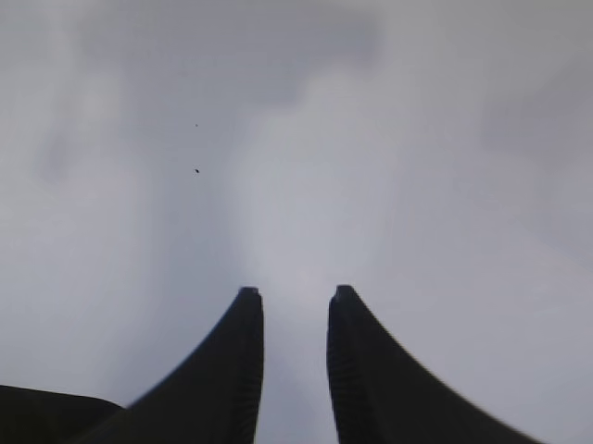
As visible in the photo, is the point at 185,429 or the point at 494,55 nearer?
the point at 185,429

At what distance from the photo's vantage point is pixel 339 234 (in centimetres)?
28.1

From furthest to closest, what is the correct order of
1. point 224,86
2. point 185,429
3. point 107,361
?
point 107,361 > point 224,86 > point 185,429

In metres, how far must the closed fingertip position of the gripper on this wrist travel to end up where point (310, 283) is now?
0.168

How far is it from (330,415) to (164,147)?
206 millimetres

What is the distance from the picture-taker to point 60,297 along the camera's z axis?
0.281 metres

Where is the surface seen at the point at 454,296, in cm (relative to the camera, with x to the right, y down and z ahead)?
(10.0, 5.9, 29.3)

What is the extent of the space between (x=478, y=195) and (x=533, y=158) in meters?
0.039

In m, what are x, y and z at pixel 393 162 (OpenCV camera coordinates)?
(0.057, -0.026, 0.274)

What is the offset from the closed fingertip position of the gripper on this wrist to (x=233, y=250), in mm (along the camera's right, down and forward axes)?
(-38, 3, 159)

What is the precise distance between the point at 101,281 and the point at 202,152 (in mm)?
102

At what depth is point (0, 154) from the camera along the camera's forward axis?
26.2 centimetres

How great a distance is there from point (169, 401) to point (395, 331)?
0.247 m

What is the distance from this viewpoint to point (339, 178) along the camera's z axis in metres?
0.274

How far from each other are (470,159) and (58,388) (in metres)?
0.296

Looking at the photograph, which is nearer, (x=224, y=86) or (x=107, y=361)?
(x=224, y=86)

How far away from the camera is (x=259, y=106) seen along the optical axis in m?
0.263

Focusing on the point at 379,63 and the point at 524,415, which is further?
the point at 524,415

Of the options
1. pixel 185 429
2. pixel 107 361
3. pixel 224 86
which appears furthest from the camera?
pixel 107 361

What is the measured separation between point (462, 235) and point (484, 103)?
8.1 centimetres

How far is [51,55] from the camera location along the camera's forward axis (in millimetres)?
252

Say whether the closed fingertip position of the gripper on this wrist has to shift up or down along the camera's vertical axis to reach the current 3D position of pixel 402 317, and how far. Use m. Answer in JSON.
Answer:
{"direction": "down", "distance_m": 0.048}

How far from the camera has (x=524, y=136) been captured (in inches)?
10.80

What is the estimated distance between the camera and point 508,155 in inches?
10.87

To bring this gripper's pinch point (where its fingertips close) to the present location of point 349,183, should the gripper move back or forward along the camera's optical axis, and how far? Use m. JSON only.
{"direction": "forward", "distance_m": 0.154}

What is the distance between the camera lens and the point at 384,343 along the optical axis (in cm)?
8.8

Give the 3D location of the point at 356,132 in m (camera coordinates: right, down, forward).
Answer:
(0.034, -0.043, 0.269)
